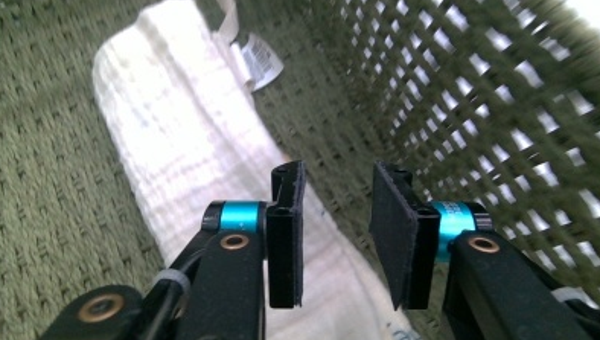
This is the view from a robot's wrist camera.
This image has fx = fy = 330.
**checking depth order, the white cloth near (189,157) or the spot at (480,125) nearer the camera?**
Looks like the spot at (480,125).

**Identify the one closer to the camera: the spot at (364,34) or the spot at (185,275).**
I'd say the spot at (185,275).

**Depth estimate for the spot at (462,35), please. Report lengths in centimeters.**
Somewhere near 10.7 cm.

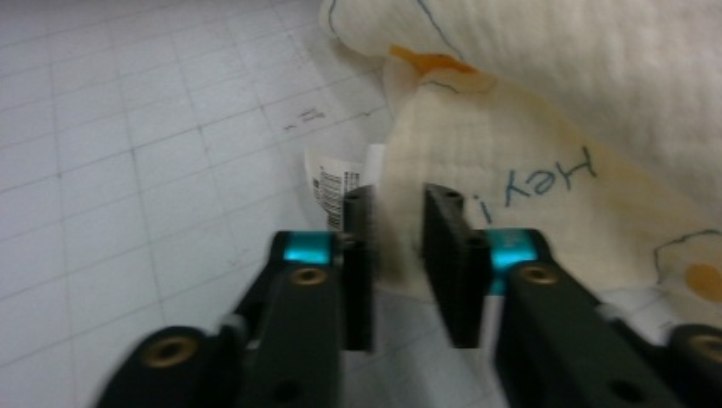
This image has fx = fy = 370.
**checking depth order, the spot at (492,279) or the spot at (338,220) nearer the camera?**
Looks like the spot at (492,279).

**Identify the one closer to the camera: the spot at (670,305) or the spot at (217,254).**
I'd say the spot at (670,305).

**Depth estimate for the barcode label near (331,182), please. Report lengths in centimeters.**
Somewhere near 11.6 cm.

